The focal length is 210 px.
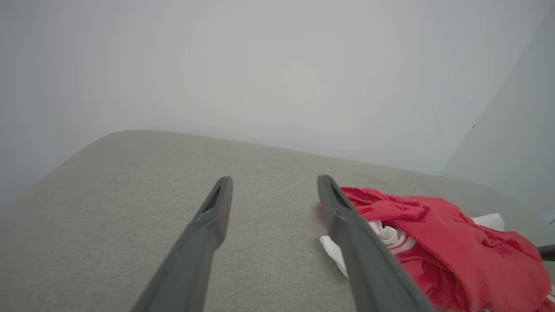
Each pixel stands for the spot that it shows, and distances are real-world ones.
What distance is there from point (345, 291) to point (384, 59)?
54.7cm

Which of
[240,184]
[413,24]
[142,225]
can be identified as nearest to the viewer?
[142,225]

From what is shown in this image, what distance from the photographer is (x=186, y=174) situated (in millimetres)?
335

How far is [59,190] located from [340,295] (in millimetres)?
371

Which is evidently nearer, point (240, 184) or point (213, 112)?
point (240, 184)

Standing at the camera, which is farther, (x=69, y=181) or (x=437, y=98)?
(x=437, y=98)

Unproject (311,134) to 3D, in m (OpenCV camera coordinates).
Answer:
(0.107, -0.045, 0.651)

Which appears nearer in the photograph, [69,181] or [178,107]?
[69,181]

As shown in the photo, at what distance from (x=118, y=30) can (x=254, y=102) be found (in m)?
0.34

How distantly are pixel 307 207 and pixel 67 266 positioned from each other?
27.5 cm

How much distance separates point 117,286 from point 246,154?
26.6 centimetres

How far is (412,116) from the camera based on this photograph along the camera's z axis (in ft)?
2.15

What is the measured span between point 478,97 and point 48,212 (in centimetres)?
102.2

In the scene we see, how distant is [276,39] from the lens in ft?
1.62

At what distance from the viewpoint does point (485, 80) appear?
0.61 m

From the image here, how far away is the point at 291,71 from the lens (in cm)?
53.9

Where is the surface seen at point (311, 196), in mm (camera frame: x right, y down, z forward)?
(54, 73, 330)

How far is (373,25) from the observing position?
50.2 cm

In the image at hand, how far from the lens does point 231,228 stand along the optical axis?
0.26 metres

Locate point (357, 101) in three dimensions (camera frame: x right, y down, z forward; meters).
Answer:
(0.229, -0.139, 0.606)

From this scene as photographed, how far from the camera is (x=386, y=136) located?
0.69 meters

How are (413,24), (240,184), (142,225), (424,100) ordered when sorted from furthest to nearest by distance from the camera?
(424,100) > (413,24) > (240,184) > (142,225)

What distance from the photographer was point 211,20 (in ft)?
1.51
